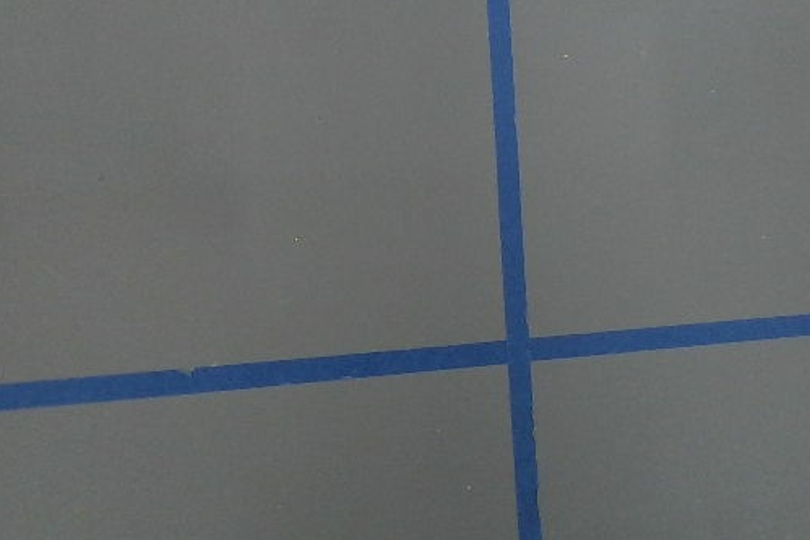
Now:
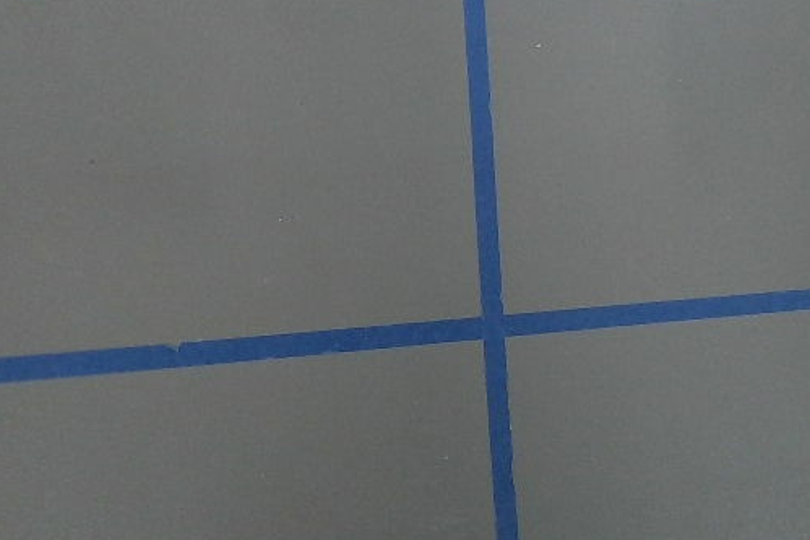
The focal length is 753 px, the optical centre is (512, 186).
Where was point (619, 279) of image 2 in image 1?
[649, 300]
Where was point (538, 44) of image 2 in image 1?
[565, 55]
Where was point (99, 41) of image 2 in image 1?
[109, 54]
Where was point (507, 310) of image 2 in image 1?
[532, 333]
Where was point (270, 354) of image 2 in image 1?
[287, 380]
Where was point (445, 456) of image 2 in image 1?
[468, 485]
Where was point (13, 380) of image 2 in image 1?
[22, 408]
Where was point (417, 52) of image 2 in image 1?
[440, 64]
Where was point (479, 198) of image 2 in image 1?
[504, 216]
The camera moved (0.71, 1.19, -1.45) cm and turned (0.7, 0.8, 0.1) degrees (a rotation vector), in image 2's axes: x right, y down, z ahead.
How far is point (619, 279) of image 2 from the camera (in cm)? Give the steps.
Match in image 1: (649, 300)
Lens distortion: small
Corrected for the turn = (649, 300) rotated by (-0.7, -0.8, -0.1) degrees = (639, 309)
Parallax in y = 309 − 279 = 30 px
Pixels from centre = 309 − 186 = 123 px
Depth = (focal length × move down − pixels from centre × move ahead) ÷ parallax = (753 × 1.19 − 123 × (-1.45)) ÷ 30 = (896.07 − (-178.35)) ÷ 30 = 1074.42 ÷ 30 = 35.8 cm
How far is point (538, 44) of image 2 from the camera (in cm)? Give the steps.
Match in image 1: (565, 55)
Lens distortion: small
Corrected for the turn = (565, 55) rotated by (-0.7, -0.8, -0.1) degrees = (554, 64)
Parallax in y = 64 − 44 = 20 px
Pixels from centre = 64 − 186 = -122 px
Depth = (focal length × move down − pixels from centre × move ahead) ÷ parallax = (753 × 1.19 − (-122) × (-1.45)) ÷ 20 = (896.07 − 176.9) ÷ 20 = 719.17 ÷ 20 = 36.0 cm
